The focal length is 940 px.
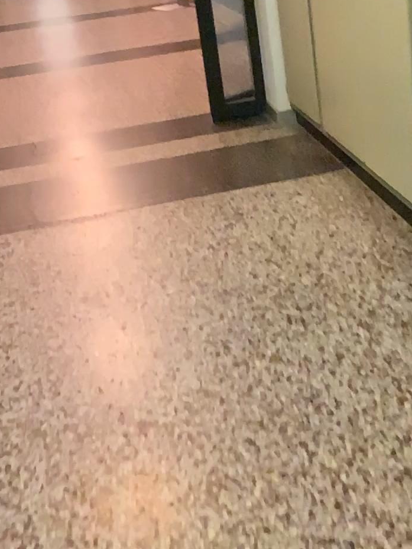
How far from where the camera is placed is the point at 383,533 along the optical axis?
2.12 metres

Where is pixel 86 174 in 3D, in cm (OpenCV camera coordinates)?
(-61, -51, 480)

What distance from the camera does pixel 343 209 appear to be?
3.97 m

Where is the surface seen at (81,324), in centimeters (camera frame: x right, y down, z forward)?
(-43, 17, 332)

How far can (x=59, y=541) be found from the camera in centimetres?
229

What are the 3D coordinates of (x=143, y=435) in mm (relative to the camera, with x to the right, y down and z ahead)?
(-167, 437, 2631)

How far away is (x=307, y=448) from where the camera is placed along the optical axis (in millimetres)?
2447

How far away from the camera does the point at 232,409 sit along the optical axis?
268cm

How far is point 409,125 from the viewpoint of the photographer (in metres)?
3.30

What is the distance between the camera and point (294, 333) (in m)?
3.03

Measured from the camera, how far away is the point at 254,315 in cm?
318

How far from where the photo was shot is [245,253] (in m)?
3.67
